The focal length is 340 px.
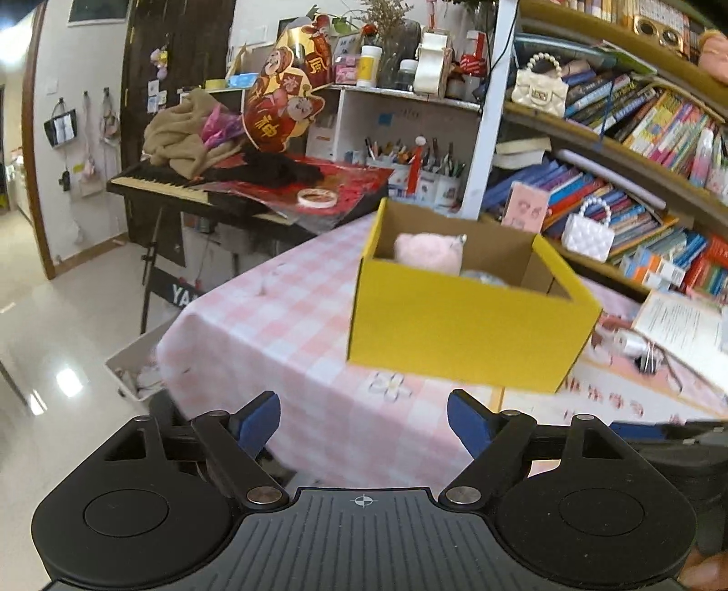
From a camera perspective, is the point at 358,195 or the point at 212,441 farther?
the point at 358,195

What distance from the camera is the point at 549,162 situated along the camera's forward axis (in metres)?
0.673

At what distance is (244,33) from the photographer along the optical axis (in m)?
1.015

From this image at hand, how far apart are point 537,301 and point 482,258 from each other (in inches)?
8.30

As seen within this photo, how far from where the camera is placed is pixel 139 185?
814 mm

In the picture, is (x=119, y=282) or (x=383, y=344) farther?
(x=119, y=282)

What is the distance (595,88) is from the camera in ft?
1.674

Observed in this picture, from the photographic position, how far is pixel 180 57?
1205 millimetres

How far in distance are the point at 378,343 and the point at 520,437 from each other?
0.791 feet

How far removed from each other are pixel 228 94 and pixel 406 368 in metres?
1.170

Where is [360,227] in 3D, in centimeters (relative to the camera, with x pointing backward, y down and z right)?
(-66.6, -17.3, -1.0)

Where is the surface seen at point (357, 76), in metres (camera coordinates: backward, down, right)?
(-0.757, -0.645, -0.021)

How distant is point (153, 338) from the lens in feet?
3.728

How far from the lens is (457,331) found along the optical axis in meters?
0.302

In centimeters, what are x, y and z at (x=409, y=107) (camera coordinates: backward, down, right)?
(-94.7, -66.7, 14.1)

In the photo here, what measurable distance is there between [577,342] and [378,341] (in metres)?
0.201

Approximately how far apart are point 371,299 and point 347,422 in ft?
0.398

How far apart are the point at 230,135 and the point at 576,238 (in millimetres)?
1033

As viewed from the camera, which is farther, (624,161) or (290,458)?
(624,161)

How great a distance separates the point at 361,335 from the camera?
318mm

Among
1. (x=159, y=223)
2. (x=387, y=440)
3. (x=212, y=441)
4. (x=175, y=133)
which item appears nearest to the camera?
(x=212, y=441)

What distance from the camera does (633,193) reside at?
0.589m

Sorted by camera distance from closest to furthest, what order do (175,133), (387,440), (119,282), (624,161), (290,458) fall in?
(387,440)
(290,458)
(624,161)
(175,133)
(119,282)
